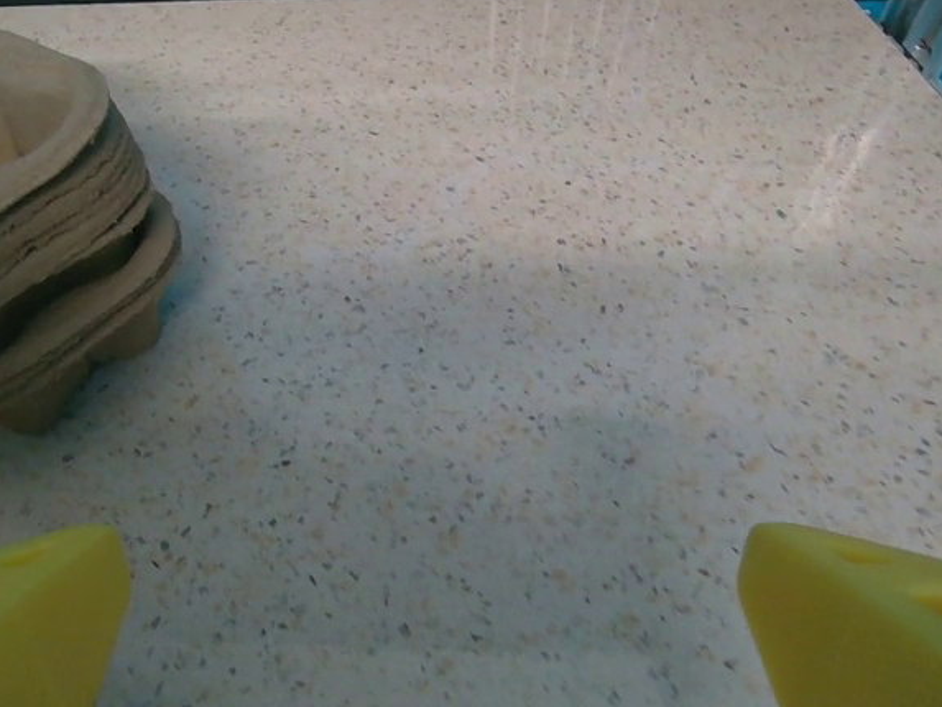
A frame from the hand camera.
Input: In this wrist-cam shot, is the brown moulded tray at pixel <18, 390> on the left or the right side of the fingers?
1. right
2. left
Output: 2
Input: Along the gripper's pointing direction, would the brown moulded tray at pixel <18, 390> lie beyond a 8 inches advance?
1. No
2. Yes
Output: 1
